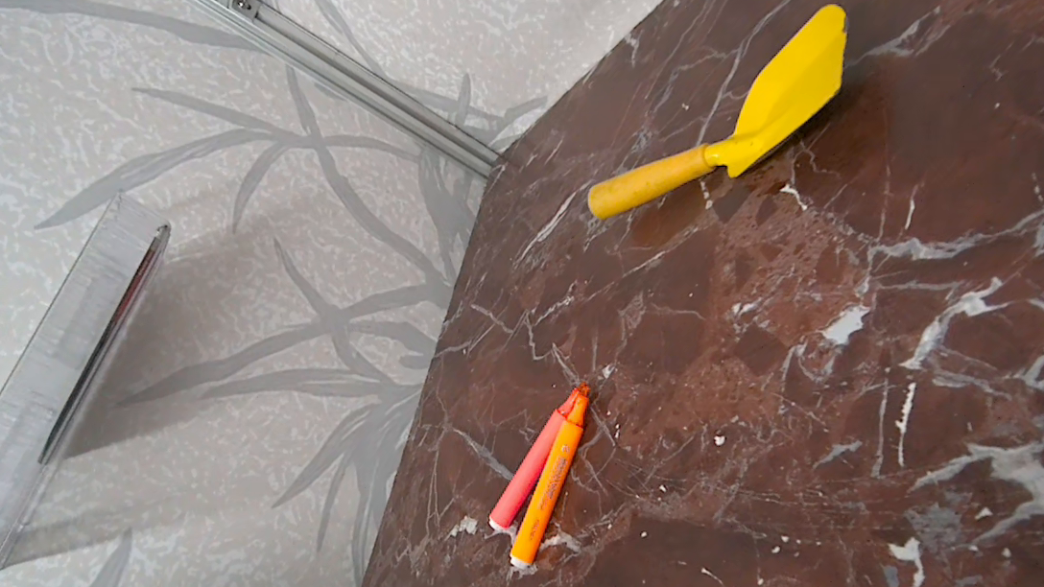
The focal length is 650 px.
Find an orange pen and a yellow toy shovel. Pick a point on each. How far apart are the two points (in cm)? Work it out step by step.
Orange pen: at (549, 485), depth ≈ 43.9 cm
Yellow toy shovel: at (798, 82), depth ≈ 35.7 cm
Gap in the image plane ≈ 25.7 cm
Depth gap = 43.9 − 35.7 = 8.2 cm
Straight-line distance = √(gap in the image plane² + depth gap²) = √(25.7² + 8.2²) = 27.0 cm
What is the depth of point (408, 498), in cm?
69.4
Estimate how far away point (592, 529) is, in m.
0.401
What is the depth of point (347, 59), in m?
0.848
